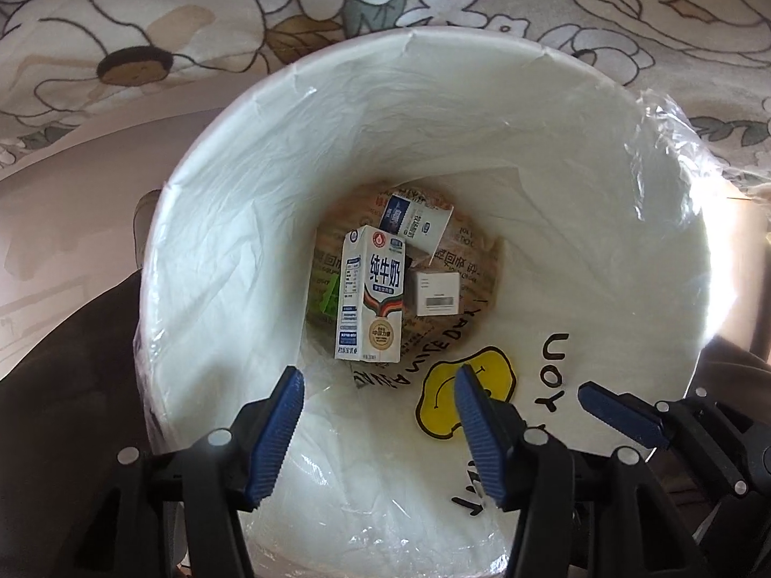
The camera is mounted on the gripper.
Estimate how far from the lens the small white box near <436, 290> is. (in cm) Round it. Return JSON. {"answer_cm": 32}
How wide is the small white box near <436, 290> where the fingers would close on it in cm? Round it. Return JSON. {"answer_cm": 5}
